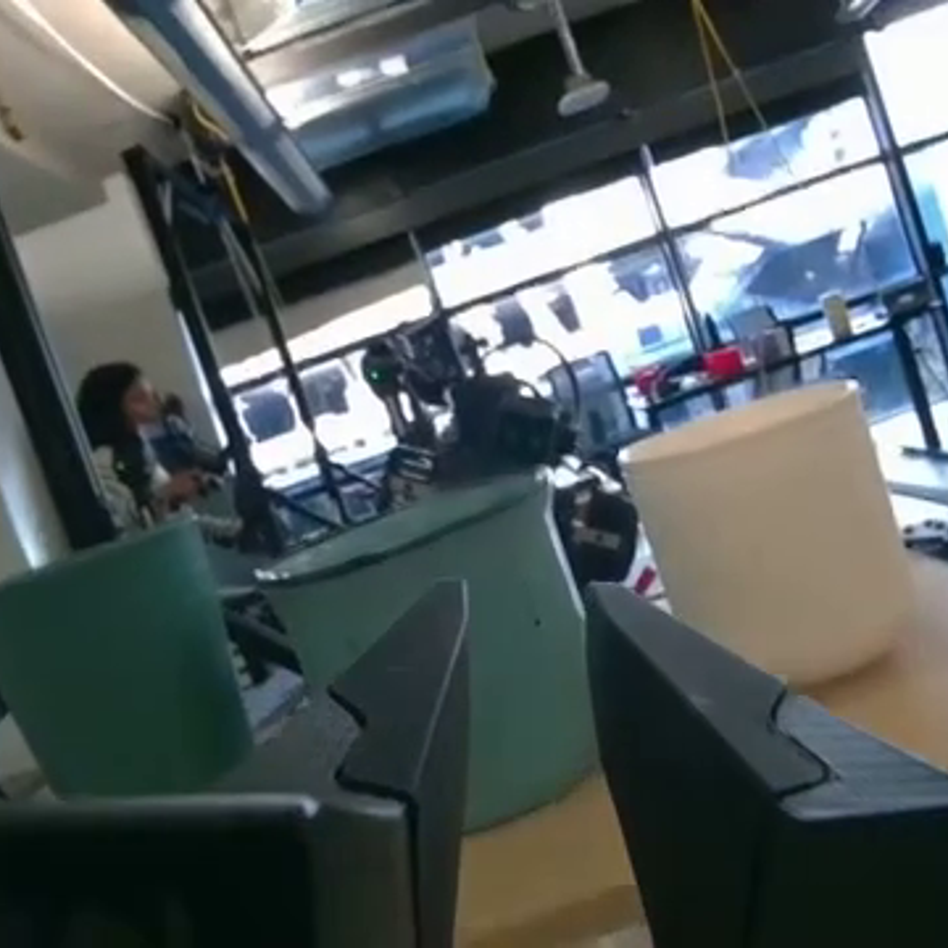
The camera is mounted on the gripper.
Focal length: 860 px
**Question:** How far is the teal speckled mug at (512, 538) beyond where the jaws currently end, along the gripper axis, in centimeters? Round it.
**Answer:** 14

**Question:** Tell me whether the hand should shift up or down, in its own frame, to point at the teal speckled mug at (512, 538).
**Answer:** down

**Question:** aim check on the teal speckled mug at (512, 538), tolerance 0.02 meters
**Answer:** No.

